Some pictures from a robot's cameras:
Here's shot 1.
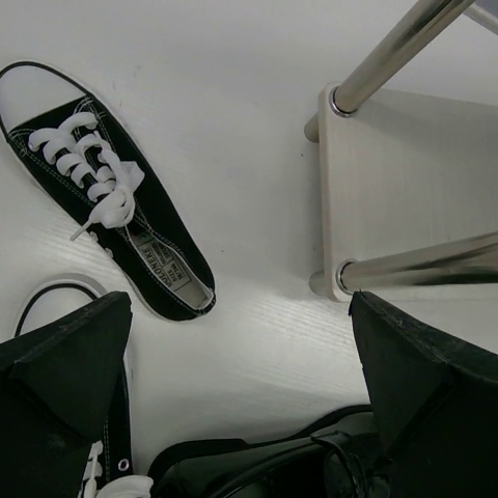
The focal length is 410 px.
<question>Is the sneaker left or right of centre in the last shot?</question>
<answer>left</answer>
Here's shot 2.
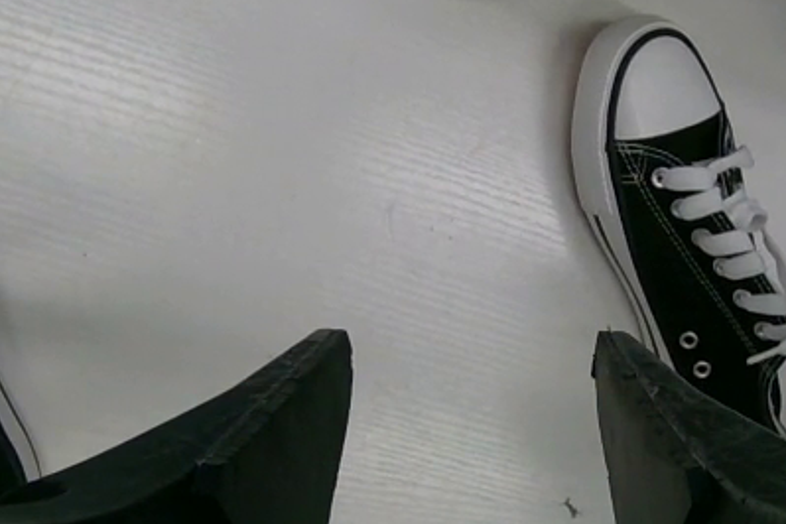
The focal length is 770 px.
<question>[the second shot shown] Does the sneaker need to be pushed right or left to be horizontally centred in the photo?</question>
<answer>left</answer>
